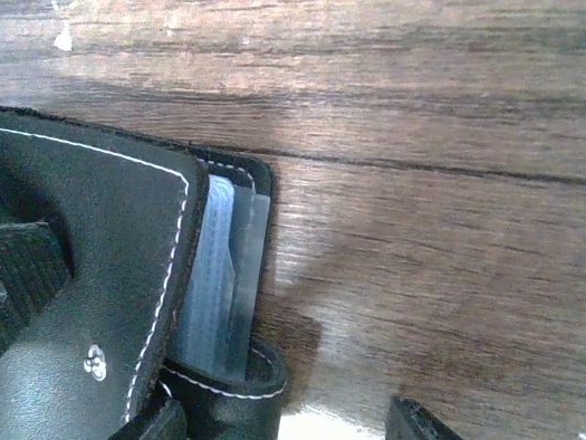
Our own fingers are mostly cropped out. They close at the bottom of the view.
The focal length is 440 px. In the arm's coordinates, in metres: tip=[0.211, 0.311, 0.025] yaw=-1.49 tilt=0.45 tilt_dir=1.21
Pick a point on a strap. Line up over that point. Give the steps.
Strap: at (232, 415)
Where the gripper would land: (287, 423)
Offset right in the picture ≈ -0.010 m
Offset up in the picture ≈ 0.004 m
Picture right, in the arm's axes = (cos(yaw), sin(yaw)) = (cos(-1.49), sin(-1.49)) = (0.081, -0.997)
Picture up, in the arm's axes = (-sin(yaw), cos(yaw)) = (0.997, 0.081)
Move = offset right × picture right + offset up × picture up = -0.010 × (0.081, -0.997) + 0.004 × (0.997, 0.081) = (0.003, 0.010) m
Goal = tip + move = (0.211, 0.311) + (0.003, 0.010) = (0.214, 0.321) m
Distance to move = √(0.003² + 0.010²) = 0.010 m
Already lined up (within 0.02 m)? 0.010 < 0.02, so yes
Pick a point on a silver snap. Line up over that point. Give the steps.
Silver snap: at (94, 363)
Where the gripper would land: (287, 423)
Offset right in the picture ≈ -0.041 m
Offset up in the picture ≈ 0.012 m
Picture right, in the arm's axes = (cos(yaw), sin(yaw)) = (cos(-1.49), sin(-1.49)) = (0.081, -0.997)
Picture up, in the arm's axes = (-sin(yaw), cos(yaw)) = (0.997, 0.081)
Move = offset right × picture right + offset up × picture up = -0.041 × (0.081, -0.997) + 0.012 × (0.997, 0.081) = (0.009, 0.042) m
Goal = tip + move = (0.211, 0.311) + (0.009, 0.042) = (0.220, 0.353) m
Distance to move = √(0.009² + 0.042²) = 0.043 m
Already lined up (within 0.02 m)? 0.043 ≥ 0.02, so no
